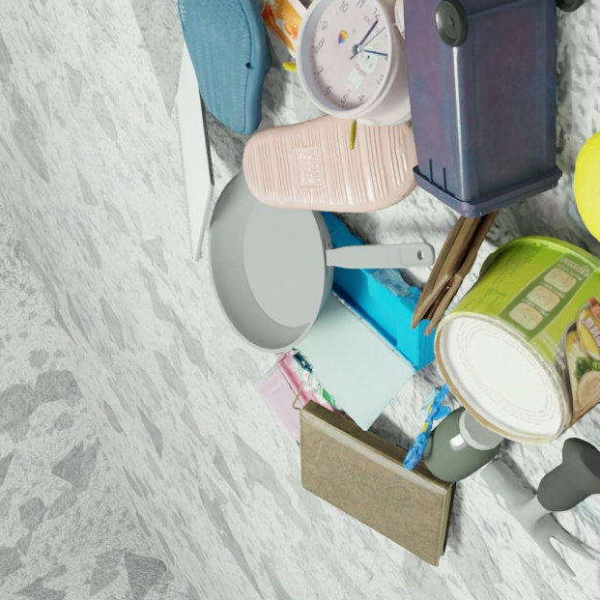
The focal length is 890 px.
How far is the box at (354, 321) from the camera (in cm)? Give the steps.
Edges: (323, 214), (367, 428)
Actual span across the view ≈ 23.9 cm
Span in pixels = √((367 − 323)² + (428 − 214)²) = 218 px
Distance = focal length × actual span ÷ span in pixels = 890 × 23.9 ÷ 218 = 97.6 cm
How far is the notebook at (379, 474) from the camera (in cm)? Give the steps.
Edges: (299, 437), (448, 526)
Actual span across the view ≈ 20.9 cm
Span in pixels = √((448 − 299)² + (526 − 437)²) = 174 px
Distance = focal length × actual span ÷ span in pixels = 890 × 20.9 ÷ 174 = 106.9 cm
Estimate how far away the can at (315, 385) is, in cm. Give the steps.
Edges: (293, 350), (333, 409)
Actual span across the view ≈ 8.8 cm
Span in pixels = √((333 − 293)² + (409 − 350)²) = 71 px
Distance = focal length × actual span ÷ span in pixels = 890 × 8.8 ÷ 71 = 110.3 cm
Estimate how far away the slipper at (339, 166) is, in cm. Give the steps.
Edges: (242, 163), (417, 163)
Actual span across the view ≈ 16.2 cm
Span in pixels = 417 − 242 = 175 px
Distance = focal length × actual span ÷ span in pixels = 890 × 16.2 ÷ 175 = 82.4 cm
